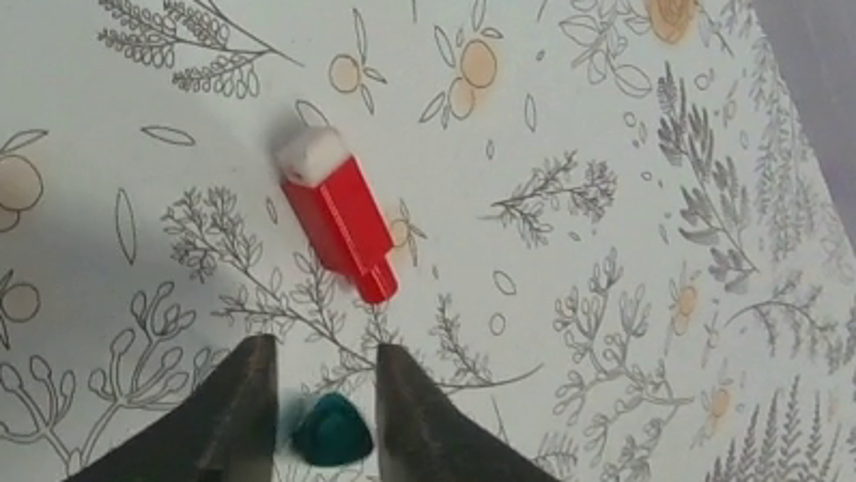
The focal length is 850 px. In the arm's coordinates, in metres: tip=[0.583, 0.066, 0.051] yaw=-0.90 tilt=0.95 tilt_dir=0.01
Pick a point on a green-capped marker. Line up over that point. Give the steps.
Green-capped marker: pixel (332, 437)
Where the gripper would land: (226, 324)
Offset right in the picture ≈ 0.023 m
Offset up in the picture ≈ -0.029 m
Picture right, in the arm's axes = (cos(yaw), sin(yaw)) = (cos(-0.90), sin(-0.90)) = (0.622, -0.783)
Picture up, in the arm's axes = (-sin(yaw), cos(yaw)) = (0.783, 0.622)
Move = offset right · picture right + offset up · picture up = 0.023 · (0.622, -0.783) + (-0.029) · (0.783, 0.622) = (-0.008, -0.036) m
New position = tip + move = (0.583, 0.066) + (-0.008, -0.036) = (0.575, 0.030) m
Distance to move = √((-0.008)² + (-0.036)²) = 0.037 m
Lined up before the move (within 0.02 m)? 0.037 ≥ 0.02, so no
